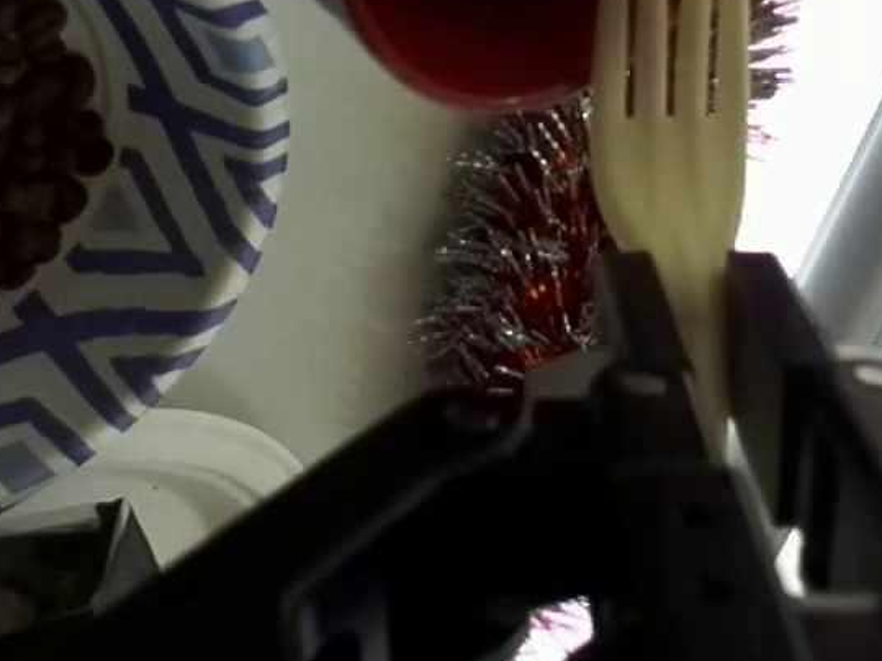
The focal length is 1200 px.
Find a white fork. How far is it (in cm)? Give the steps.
Pixel: (671, 159)
Endpoints: (589, 136), (746, 144)
Apparent span = √((746 − 589)² + (144 − 136)²) = 157 px
Real span ≈ 2.2 cm
Distance from the camera = focal length × real span / apparent span = 1200 × 2.2 / 157 = 16.8 cm
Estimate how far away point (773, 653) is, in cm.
7.9
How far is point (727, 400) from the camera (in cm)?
15.2
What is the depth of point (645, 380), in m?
0.13
